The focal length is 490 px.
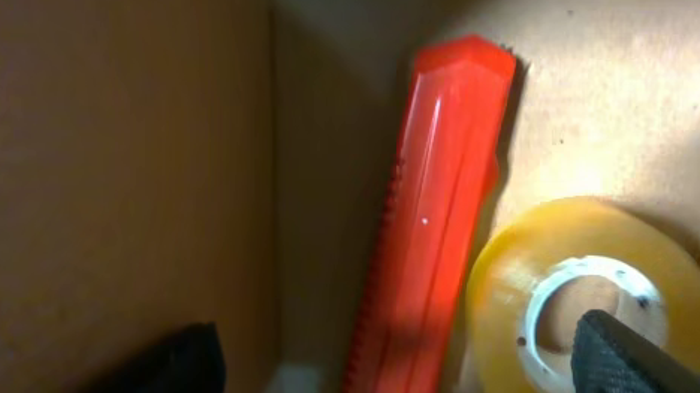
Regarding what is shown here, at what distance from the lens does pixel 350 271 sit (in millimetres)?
139

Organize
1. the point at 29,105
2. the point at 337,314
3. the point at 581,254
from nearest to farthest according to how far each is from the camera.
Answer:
1. the point at 29,105
2. the point at 581,254
3. the point at 337,314

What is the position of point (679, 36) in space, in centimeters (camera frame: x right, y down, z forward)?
(7.7, -3.7, 10.5)

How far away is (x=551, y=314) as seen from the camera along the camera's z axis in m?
0.120

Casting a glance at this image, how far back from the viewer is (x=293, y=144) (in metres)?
0.134

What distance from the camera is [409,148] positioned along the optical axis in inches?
4.60

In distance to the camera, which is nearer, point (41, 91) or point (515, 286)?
point (41, 91)

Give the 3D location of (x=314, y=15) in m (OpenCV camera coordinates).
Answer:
(-0.009, -0.047, 0.125)

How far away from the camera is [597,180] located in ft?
0.385

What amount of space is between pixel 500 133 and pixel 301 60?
0.055 meters

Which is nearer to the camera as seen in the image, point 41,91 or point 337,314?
point 41,91

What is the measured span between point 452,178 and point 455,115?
0.049 feet

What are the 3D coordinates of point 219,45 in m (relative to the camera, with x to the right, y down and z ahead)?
(-0.028, -0.033, 0.107)

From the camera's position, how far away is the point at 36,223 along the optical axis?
0.068m

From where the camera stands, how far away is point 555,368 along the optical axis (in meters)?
0.118

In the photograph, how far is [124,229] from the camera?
0.084m

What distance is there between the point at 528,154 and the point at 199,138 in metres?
0.078

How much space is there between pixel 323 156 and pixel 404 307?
1.78 inches

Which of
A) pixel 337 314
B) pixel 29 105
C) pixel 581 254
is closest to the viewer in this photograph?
pixel 29 105

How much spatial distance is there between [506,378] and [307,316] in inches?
2.31

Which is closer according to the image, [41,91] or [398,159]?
[41,91]

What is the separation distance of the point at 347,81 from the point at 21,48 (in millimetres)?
76

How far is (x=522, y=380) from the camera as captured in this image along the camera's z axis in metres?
0.115
